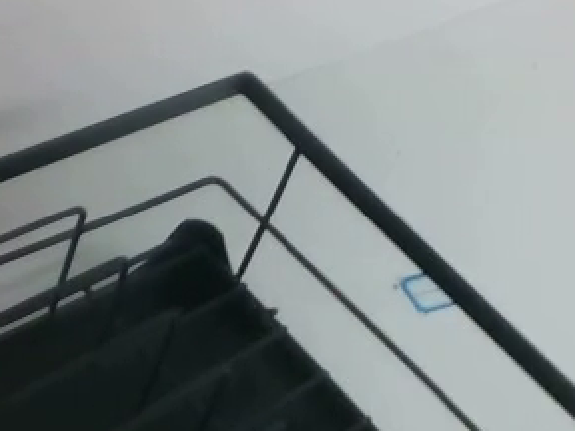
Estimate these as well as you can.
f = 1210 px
Which one's further back, the surface at (392, 416) or the surface at (4, 410)?
The surface at (392, 416).
Compute the depth of the surface at (156, 252) in camera coordinates.
0.597m.
Range to the surface at (90, 94)?
0.642m.
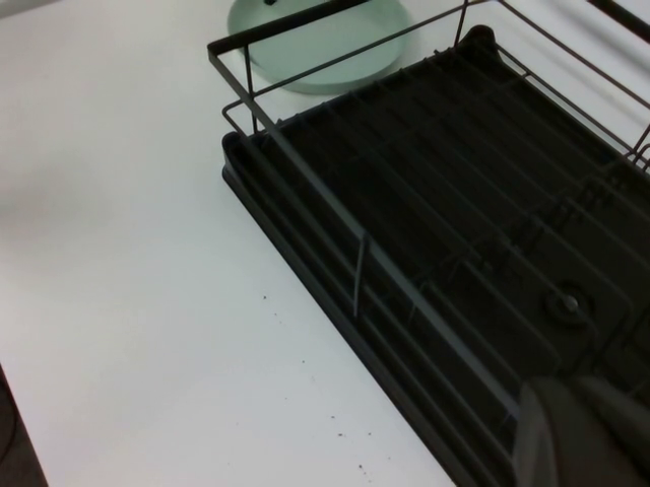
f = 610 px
Which one's further back, the plate located at (325, 46) or the surface at (230, 321)?
The plate located at (325, 46).
Compute the depth of the surface at (465, 440) in camera coordinates.
0.380m.
Range to the surface at (395, 186)?
0.510m.
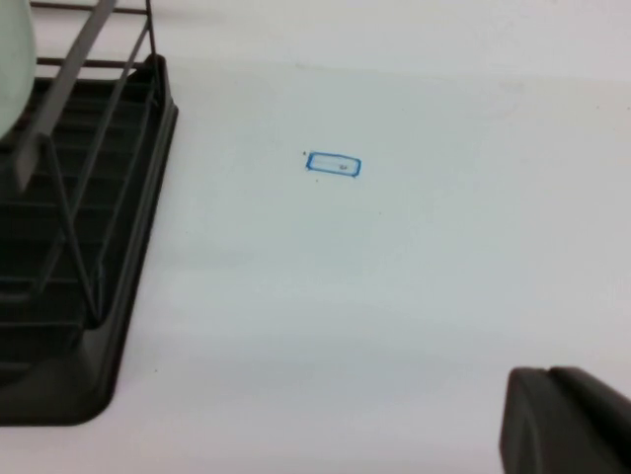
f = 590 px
Which one's further back, the surface at (254, 458) or the surface at (575, 344)?
The surface at (575, 344).
Compute the depth of the surface at (616, 429) in camera coordinates.
0.091m.
Range to the surface at (558, 399)?
0.100m.
